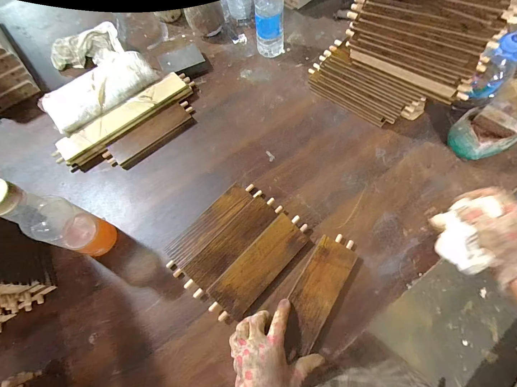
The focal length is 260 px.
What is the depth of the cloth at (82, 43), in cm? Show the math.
Opposite edges: (51, 61), (118, 36)
Actual size ≈ 17.0 cm
Size in the image = √((118 - 51)² + (61 - 36)²) = 72 px
Distance from the camera = focal length × actual size / size in the image = 260 × 17.0 / 72 = 61.4 cm
